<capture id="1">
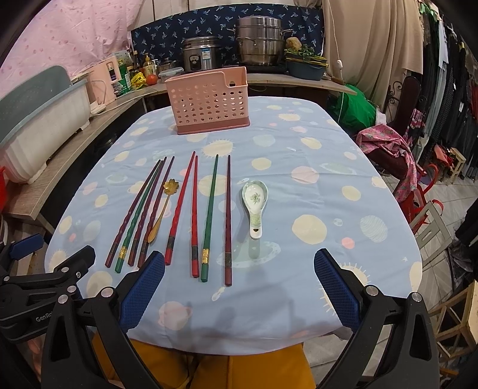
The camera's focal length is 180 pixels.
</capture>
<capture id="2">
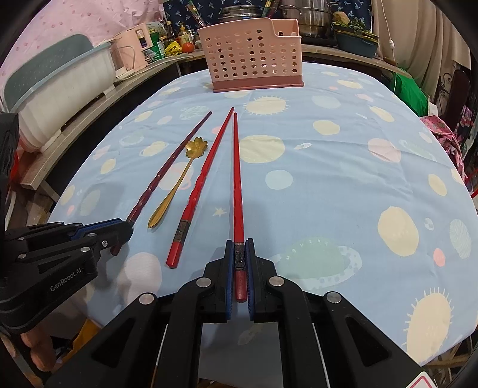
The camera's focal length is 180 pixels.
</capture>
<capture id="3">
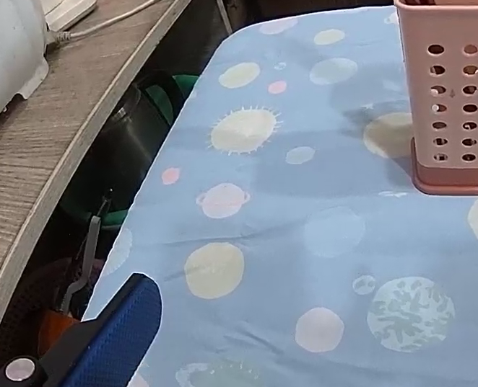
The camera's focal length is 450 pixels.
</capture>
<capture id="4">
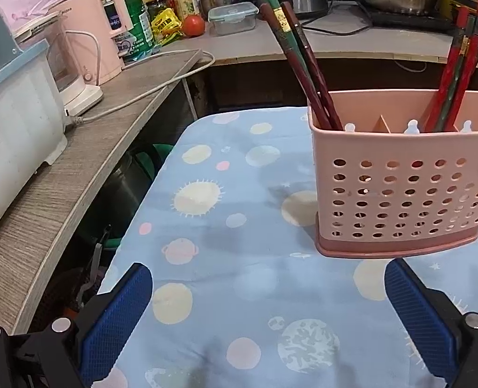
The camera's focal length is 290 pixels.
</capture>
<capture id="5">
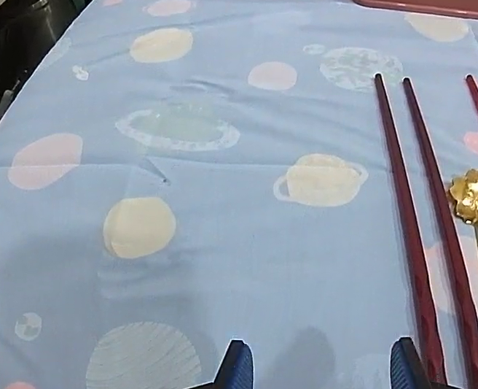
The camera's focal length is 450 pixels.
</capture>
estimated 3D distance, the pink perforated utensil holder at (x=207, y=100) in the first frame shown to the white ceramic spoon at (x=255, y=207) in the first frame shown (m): 0.278
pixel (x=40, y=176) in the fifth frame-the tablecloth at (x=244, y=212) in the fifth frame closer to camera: tablecloth at (x=244, y=212) in the fifth frame
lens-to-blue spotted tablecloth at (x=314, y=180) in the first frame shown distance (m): 0.288
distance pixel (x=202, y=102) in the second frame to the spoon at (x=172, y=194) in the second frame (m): 0.220
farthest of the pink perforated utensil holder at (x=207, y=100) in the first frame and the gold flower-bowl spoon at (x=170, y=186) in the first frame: pink perforated utensil holder
